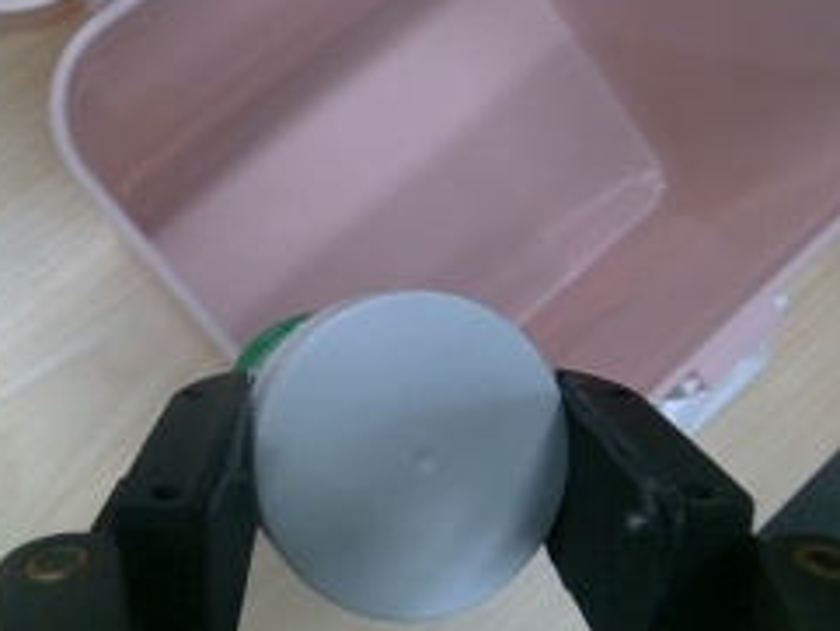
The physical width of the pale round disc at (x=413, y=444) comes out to 3.9 cm.
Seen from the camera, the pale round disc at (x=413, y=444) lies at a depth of 9.2 cm.
